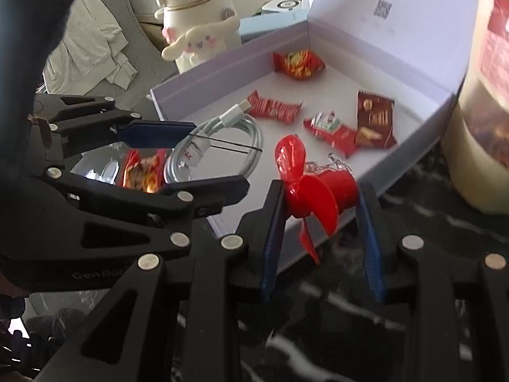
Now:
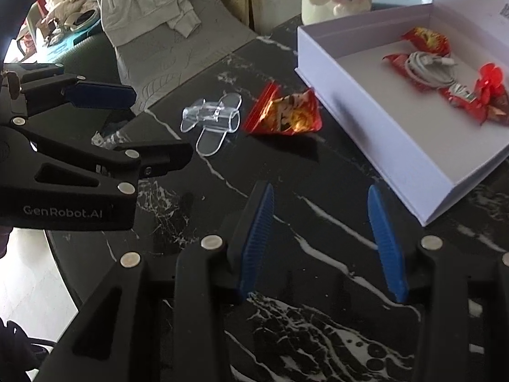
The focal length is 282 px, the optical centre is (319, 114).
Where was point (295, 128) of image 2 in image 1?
[147, 192]
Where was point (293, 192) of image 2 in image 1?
hidden
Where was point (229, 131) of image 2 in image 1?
hidden
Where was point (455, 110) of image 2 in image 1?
[320, 144]
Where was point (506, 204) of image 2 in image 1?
hidden
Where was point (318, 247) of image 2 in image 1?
hidden
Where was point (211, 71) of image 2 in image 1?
hidden
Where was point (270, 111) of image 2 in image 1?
[126, 180]
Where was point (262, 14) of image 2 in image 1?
hidden
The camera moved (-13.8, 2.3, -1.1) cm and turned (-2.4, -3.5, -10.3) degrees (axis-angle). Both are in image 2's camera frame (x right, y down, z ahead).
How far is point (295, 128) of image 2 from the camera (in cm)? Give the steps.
Same point in image 1: (147, 192)
Lens distortion: too large to triangulate
Depth ≈ 24.6 cm
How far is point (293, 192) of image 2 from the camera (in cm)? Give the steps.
Same point in image 1: hidden, so can't triangulate
Depth ≈ 22.2 cm
